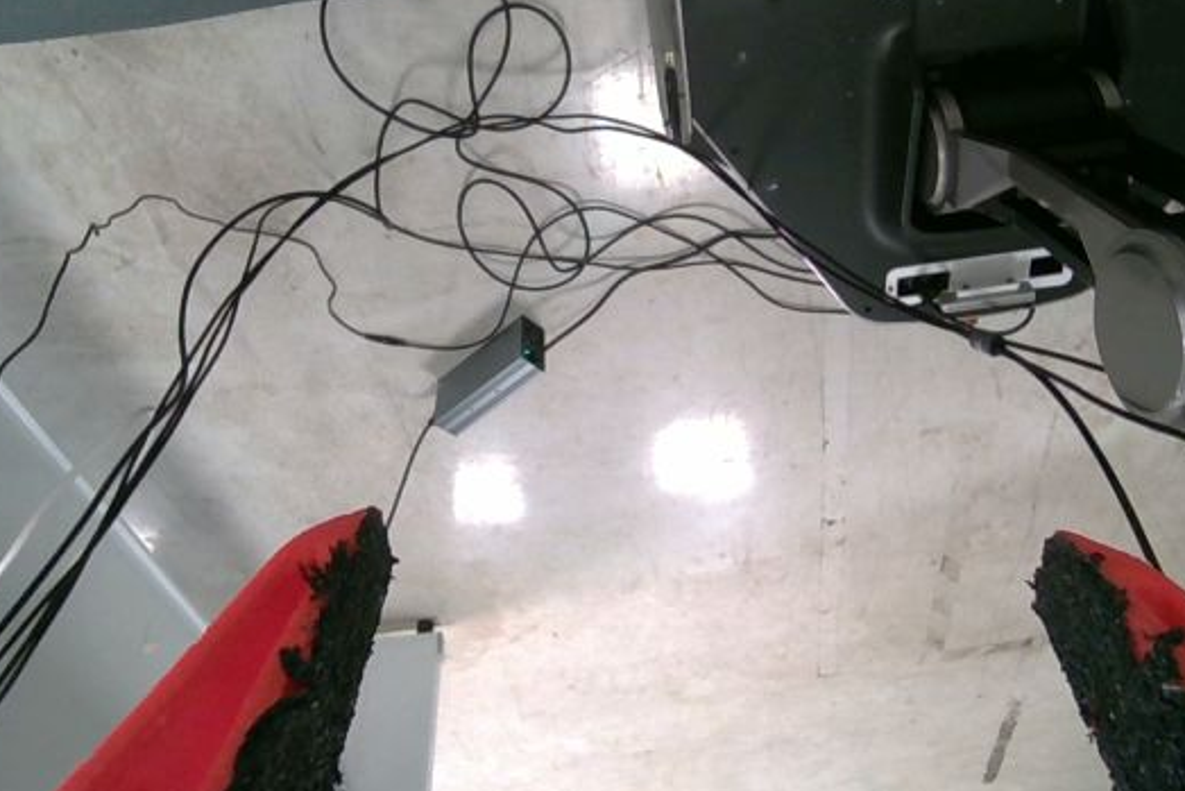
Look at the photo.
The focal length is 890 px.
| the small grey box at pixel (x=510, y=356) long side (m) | 0.231 |
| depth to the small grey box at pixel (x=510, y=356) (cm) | 136.7 |
